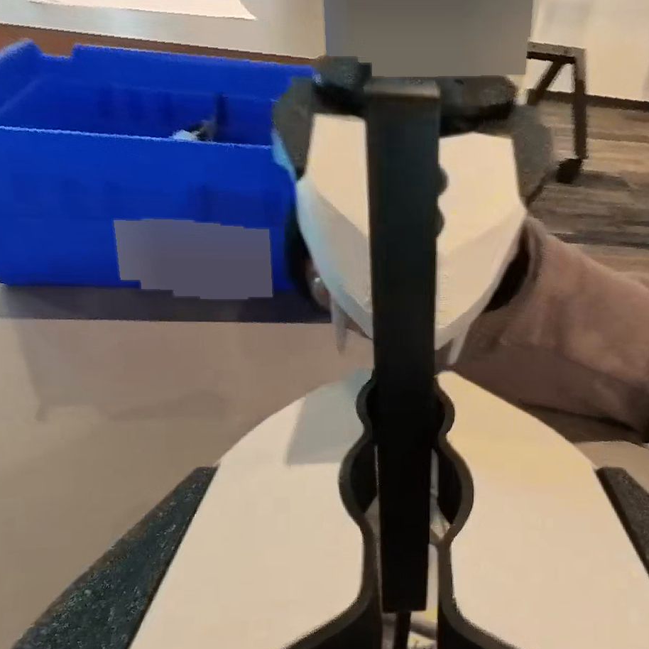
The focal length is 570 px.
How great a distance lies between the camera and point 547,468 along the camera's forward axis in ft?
0.281

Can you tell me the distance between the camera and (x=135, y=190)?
0.381 m

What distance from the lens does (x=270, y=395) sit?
0.334 meters

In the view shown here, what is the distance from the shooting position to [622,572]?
65 mm

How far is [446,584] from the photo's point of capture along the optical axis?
0.221 feet

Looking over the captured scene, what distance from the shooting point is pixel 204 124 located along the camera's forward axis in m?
0.473
